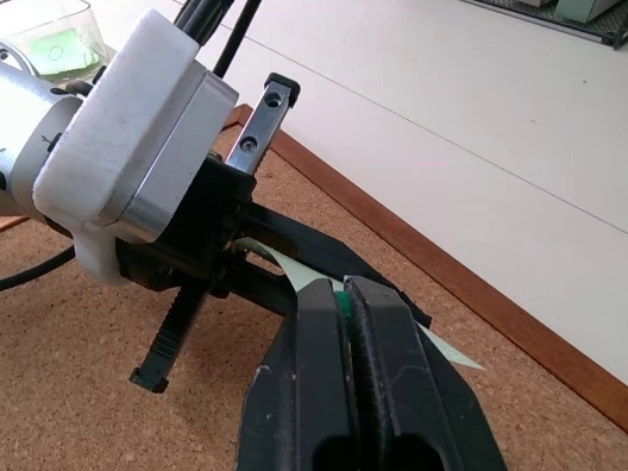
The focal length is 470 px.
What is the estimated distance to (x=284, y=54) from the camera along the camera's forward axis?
0.448m

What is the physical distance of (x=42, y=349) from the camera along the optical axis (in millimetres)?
218

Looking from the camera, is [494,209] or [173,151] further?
[494,209]

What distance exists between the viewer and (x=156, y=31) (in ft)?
0.361

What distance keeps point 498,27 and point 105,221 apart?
18.20 inches

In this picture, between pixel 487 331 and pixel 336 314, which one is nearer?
pixel 336 314

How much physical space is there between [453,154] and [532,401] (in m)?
0.186

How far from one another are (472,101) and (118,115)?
12.99 inches

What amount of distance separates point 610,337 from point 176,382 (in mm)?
204

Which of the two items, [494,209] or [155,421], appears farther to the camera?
[494,209]

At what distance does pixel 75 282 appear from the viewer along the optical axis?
246 mm

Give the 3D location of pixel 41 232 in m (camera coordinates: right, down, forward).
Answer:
(-0.164, -0.002, 0.274)

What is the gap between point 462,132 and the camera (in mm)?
350

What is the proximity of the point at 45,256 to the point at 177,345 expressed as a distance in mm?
143

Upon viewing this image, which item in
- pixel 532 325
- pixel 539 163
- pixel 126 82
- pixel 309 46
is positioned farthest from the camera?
pixel 309 46

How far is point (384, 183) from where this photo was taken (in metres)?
0.313

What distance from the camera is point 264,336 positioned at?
0.221 metres

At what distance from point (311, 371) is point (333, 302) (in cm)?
1.7

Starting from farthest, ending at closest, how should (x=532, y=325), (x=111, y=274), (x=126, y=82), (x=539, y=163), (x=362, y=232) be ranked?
(x=539, y=163), (x=362, y=232), (x=532, y=325), (x=111, y=274), (x=126, y=82)

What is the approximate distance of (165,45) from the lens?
0.111 metres

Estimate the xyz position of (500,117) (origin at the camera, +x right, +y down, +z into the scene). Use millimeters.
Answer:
(140, -89, 363)

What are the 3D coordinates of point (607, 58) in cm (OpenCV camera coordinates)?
(24.9, -15.0, 41.5)

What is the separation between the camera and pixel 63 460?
18.2 cm
